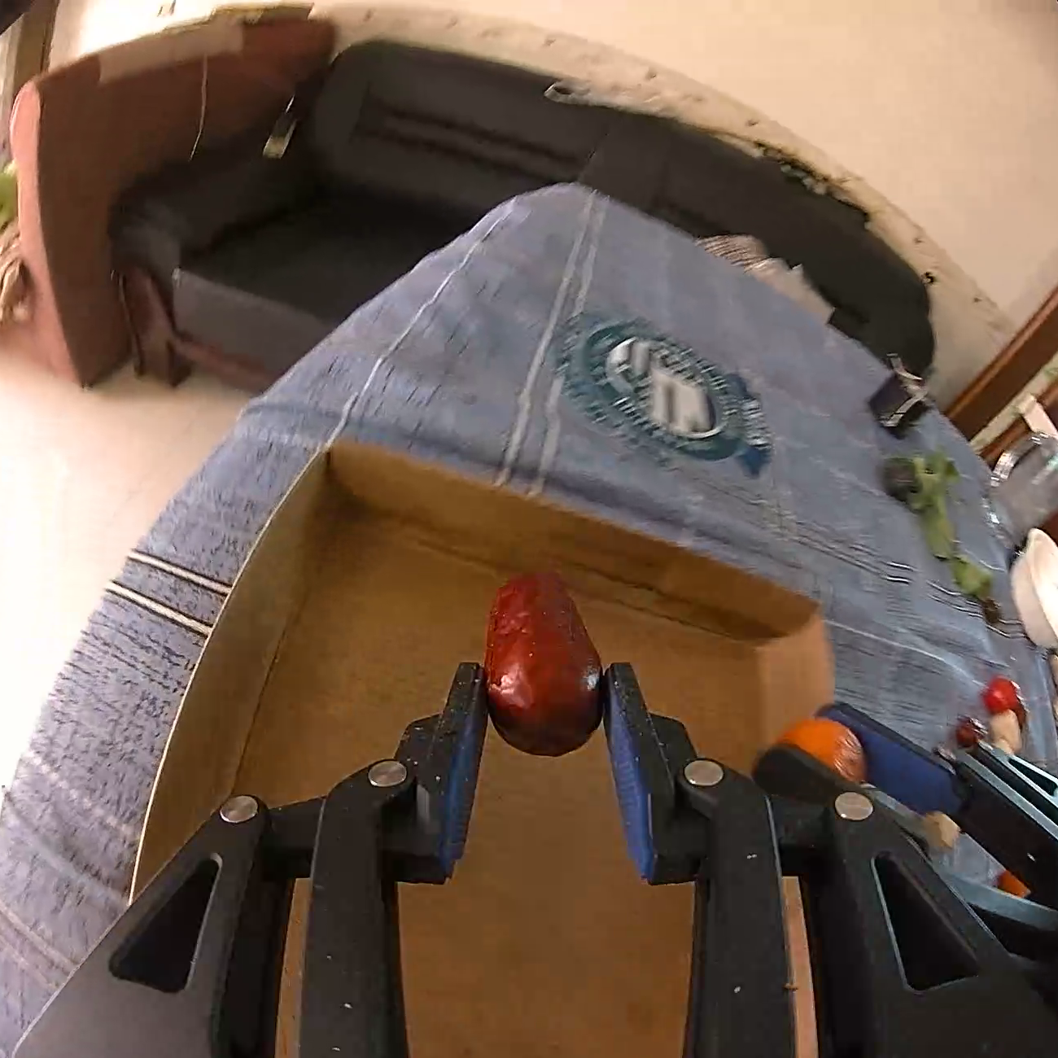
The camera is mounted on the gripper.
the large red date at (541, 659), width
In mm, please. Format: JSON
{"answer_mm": 27}
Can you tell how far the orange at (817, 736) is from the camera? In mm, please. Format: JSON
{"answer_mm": 127}
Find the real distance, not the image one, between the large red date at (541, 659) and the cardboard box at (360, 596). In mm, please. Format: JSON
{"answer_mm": 80}
